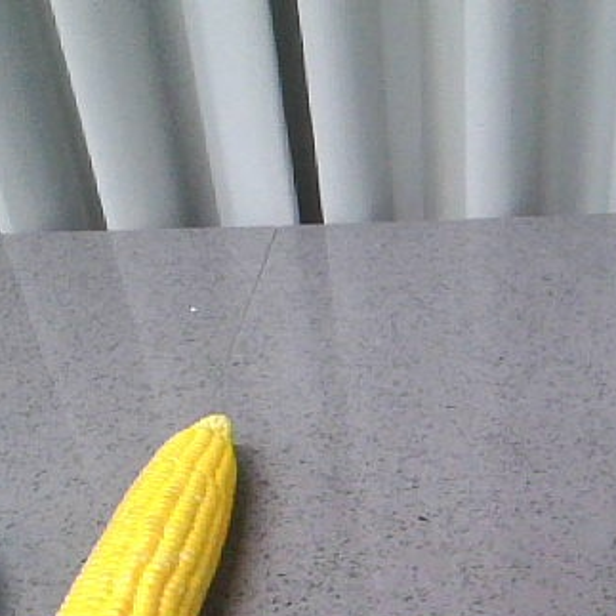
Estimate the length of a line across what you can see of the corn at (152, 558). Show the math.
Real span ≈ 4.6 cm
Opposite edges: (100, 539), (211, 581)
Apparent span = sqrt((211 - 100)^2 + (581 - 539)^2) = 119 px
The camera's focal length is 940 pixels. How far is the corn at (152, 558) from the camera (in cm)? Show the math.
Depth = focal length * real span / apparent span = 940 * 4.6 / 119 = 36.3 cm
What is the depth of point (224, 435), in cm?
45.2
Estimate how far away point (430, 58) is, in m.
0.680
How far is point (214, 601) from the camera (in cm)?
40.4
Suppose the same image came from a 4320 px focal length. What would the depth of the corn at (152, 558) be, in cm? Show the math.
Depth = focal length * real span / apparent span = 4320 * 4.6 / 119 = 167.0 cm
